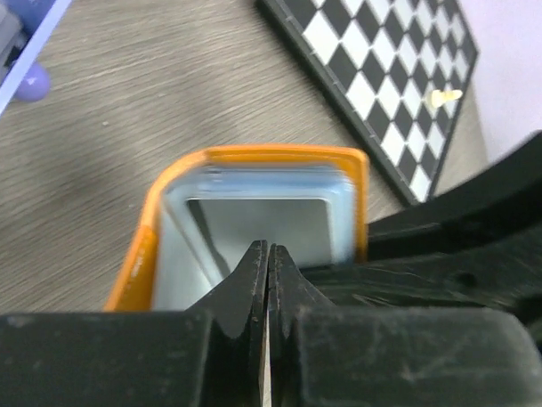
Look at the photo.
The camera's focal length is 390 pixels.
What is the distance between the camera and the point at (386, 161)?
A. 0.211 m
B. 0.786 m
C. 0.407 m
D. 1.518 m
C
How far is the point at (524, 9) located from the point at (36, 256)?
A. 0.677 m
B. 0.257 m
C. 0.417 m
A
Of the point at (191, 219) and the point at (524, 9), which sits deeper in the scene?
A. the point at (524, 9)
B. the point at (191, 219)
A
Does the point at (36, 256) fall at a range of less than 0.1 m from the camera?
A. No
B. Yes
A
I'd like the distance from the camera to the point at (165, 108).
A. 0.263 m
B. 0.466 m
A
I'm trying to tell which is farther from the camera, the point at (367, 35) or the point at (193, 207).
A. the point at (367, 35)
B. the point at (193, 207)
A
